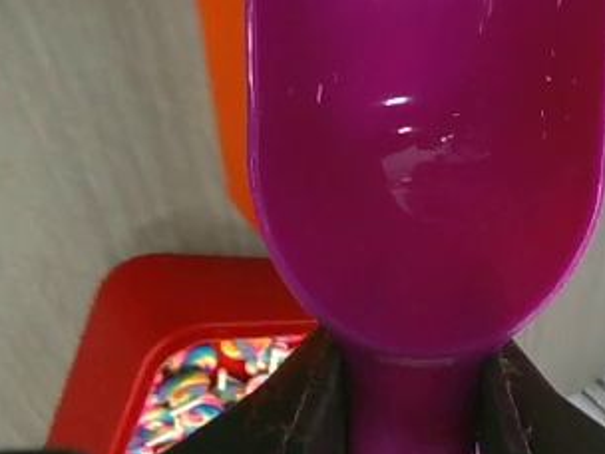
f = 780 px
Q: Check which of point [568, 76] and point [108, 82] is farther from the camera. Answer in a sentence.
A: Of the two, point [568, 76] and point [108, 82], the farther is point [108, 82].
Q: Please determine whether point [353, 130] is closer to the camera than point [223, 255].
A: yes
Q: Work out how far point [482, 20] is from the camera's viewpoint. Answer in a sentence.
A: The camera is separated from point [482, 20] by 12cm.
Q: Point [223, 255] is how far from point [353, 130]? Answer in a sentence.
A: As the crow flies, point [353, 130] to point [223, 255] is 27cm.
